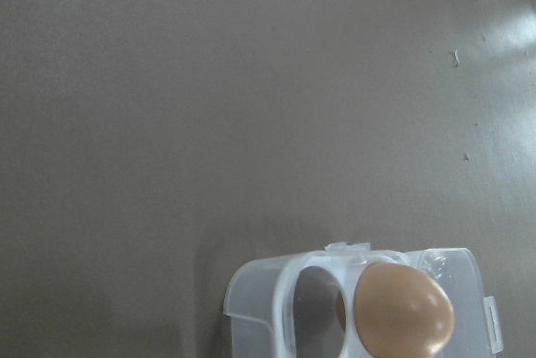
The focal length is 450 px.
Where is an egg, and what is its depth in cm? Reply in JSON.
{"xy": [403, 311], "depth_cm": 18.5}
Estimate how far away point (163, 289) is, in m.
0.173
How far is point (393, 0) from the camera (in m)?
0.371
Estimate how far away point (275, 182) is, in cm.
22.9
